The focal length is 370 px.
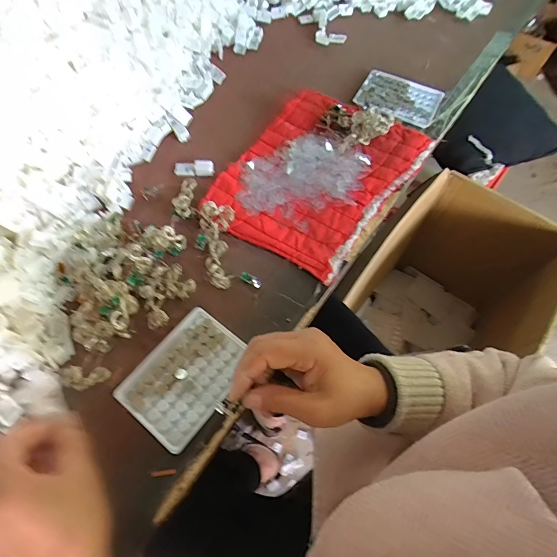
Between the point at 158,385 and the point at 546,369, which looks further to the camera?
the point at 158,385

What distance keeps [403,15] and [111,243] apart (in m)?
0.751

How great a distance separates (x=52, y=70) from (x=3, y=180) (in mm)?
170

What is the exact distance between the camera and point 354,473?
1.357 ft

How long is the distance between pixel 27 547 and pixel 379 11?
0.969 m

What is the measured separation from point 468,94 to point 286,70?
0.328 m

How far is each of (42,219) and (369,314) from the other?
2.808ft

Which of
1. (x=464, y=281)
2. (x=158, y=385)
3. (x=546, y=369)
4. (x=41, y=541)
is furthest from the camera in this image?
(x=464, y=281)

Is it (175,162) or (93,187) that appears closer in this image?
(93,187)

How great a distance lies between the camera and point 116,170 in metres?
0.503

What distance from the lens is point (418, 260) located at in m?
1.138

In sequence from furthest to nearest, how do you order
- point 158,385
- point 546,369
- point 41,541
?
1. point 158,385
2. point 546,369
3. point 41,541

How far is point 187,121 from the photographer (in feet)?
1.929

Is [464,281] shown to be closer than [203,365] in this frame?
No

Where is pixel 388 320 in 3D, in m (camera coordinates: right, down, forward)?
(0.319, 0.123, 1.065)

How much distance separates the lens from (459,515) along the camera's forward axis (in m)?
0.198

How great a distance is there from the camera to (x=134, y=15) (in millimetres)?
591

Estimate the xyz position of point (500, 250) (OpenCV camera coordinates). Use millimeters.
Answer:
(562, -71, 928)

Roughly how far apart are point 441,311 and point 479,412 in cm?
92.3

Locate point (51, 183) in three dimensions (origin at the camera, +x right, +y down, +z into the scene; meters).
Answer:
(-0.297, -0.124, 0.480)

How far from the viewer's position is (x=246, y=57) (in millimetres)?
680

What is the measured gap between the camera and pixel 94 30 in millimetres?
565

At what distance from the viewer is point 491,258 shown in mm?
970
